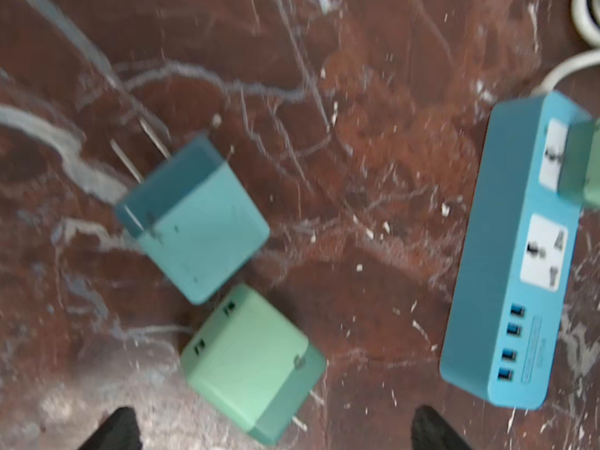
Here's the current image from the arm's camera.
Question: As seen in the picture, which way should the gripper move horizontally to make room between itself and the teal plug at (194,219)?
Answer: Right.

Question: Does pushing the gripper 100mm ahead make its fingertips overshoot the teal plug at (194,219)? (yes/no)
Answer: Yes.

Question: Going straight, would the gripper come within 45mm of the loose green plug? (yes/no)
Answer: Yes.

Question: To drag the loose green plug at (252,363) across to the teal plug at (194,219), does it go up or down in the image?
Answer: Up.

